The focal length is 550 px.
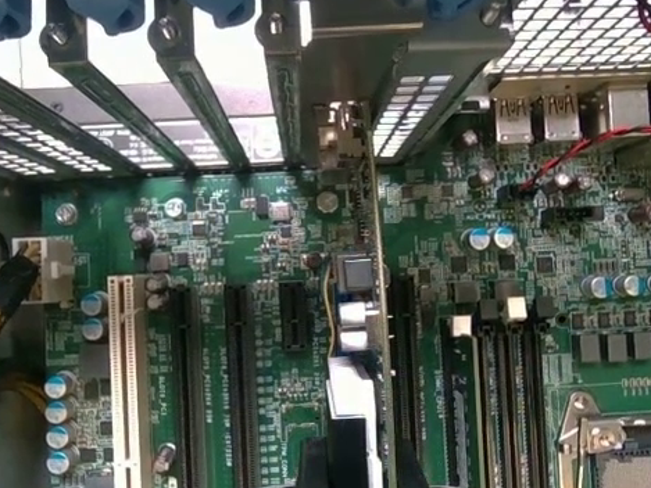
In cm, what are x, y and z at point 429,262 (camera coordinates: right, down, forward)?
(4.0, 0.7, 21.2)

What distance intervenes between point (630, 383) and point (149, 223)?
7.71 inches

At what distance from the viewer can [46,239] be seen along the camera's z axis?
0.606ft

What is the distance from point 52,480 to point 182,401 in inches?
2.22

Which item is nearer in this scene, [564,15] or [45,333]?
[564,15]

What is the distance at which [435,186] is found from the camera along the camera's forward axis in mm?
214

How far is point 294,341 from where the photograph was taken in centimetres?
20.4

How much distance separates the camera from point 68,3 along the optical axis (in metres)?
0.091

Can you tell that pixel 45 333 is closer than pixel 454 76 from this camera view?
No

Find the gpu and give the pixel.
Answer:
[356, 315]

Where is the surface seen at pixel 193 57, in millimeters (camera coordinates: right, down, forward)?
(-26, -36, 106)

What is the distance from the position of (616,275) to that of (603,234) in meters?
0.017

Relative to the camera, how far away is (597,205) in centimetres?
21.0

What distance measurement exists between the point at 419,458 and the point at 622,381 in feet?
0.275

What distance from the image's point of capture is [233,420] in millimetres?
205

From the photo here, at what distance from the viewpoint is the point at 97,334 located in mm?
199

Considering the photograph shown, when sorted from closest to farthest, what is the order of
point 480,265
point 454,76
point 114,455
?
point 454,76 < point 114,455 < point 480,265

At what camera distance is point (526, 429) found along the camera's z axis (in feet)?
0.680
